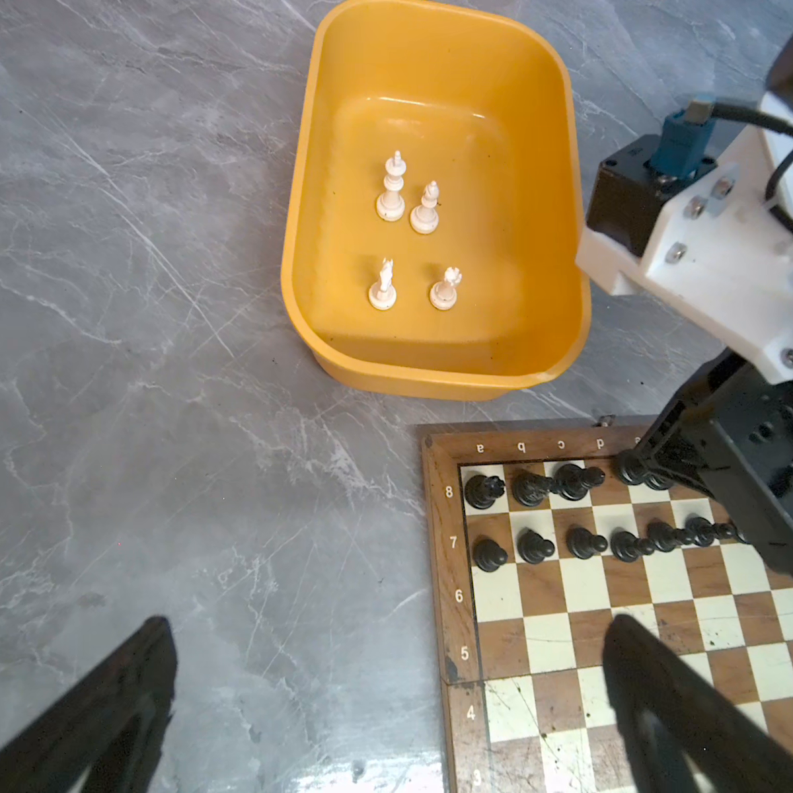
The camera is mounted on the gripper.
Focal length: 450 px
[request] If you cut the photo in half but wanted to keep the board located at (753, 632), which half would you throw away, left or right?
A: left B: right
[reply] A
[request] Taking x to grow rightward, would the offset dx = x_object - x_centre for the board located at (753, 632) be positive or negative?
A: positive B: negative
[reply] A
